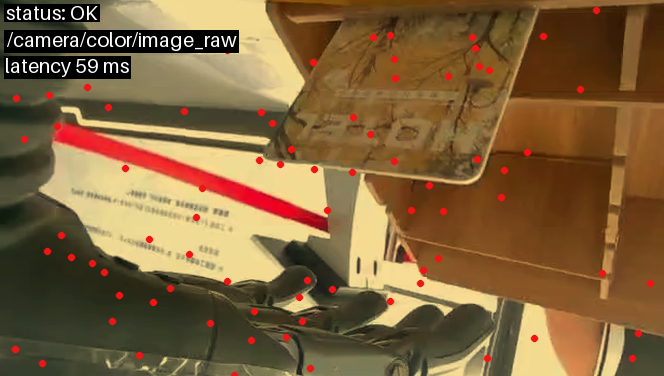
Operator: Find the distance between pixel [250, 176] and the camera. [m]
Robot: ~3.41 m
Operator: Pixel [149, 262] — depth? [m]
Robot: ~3.55 m
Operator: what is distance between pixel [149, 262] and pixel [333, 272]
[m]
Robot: ~2.68 m
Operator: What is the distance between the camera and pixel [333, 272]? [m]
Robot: ~1.27 m
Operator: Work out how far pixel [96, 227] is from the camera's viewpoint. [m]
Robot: ~3.96 m
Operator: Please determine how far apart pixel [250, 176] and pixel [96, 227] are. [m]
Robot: ~1.51 m
